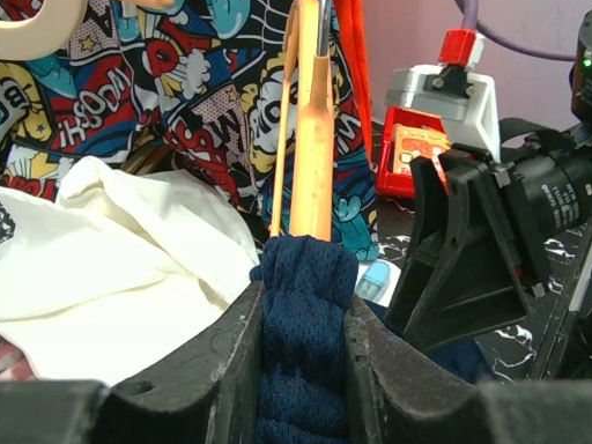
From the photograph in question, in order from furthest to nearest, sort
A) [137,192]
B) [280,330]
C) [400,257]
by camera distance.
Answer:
[400,257] → [137,192] → [280,330]

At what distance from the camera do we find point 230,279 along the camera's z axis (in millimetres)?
521

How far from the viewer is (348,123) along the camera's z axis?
1.720ft

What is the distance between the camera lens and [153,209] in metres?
0.53

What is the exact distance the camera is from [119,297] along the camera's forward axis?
0.48 metres

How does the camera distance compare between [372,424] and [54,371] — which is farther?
[54,371]

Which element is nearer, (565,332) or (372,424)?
(372,424)

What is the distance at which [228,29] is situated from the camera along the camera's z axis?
497 mm

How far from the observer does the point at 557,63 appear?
66.1 cm

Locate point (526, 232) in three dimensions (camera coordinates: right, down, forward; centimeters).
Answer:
(13.2, 0.6, 28.1)

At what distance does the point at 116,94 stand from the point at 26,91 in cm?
14.4

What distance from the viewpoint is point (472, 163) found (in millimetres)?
276

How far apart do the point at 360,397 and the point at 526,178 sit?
24.7 centimetres

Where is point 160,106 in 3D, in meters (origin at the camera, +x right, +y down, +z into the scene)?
(-0.162, -0.137, 0.607)

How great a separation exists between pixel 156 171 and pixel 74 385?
70.7cm

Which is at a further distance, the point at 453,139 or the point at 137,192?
the point at 137,192

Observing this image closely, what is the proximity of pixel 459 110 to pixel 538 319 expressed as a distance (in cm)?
38.1

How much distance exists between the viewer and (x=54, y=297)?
1.529 feet

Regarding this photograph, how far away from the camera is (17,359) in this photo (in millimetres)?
479

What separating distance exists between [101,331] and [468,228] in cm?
33.7

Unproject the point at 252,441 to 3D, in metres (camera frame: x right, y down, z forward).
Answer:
(-0.009, 0.047, 0.106)

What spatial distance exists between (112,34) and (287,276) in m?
0.55

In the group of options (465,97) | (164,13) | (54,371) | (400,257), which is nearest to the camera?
(465,97)
